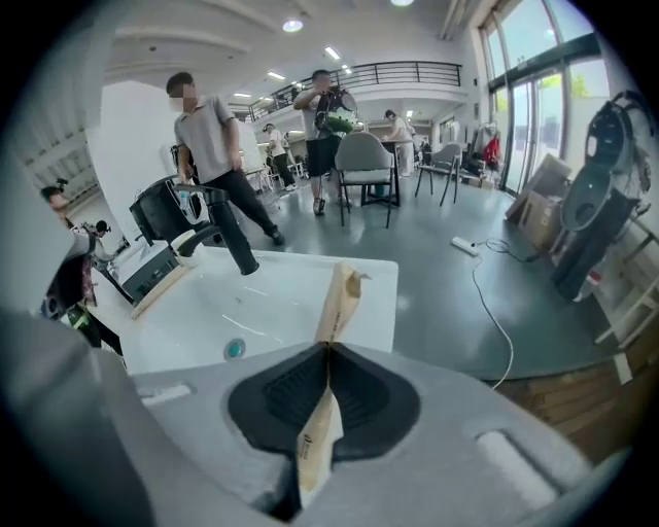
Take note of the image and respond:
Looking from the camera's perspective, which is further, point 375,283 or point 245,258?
point 245,258

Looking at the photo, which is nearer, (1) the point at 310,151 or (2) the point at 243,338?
(2) the point at 243,338

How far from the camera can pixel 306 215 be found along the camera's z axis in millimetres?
1950

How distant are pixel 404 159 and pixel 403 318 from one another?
11.551ft

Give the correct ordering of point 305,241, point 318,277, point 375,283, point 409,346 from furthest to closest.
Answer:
point 305,241 → point 409,346 → point 318,277 → point 375,283

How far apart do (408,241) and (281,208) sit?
205.9 cm

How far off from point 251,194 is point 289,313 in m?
1.208

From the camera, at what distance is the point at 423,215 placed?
150.4 cm

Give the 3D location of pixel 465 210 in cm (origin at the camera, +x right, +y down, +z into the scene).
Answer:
(168.5, -68.8, 153.7)

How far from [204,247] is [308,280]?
1.273 ft

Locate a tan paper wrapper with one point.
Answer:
[340,299]

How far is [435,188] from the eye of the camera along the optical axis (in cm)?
229.2

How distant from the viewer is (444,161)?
157.2cm

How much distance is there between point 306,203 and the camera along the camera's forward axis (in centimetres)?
240.1

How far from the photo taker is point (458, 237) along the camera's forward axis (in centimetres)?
112.6

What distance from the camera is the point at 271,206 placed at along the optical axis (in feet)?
8.664

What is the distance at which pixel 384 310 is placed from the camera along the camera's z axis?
0.702 ft

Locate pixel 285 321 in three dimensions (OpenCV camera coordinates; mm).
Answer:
(-83, 102, 263)
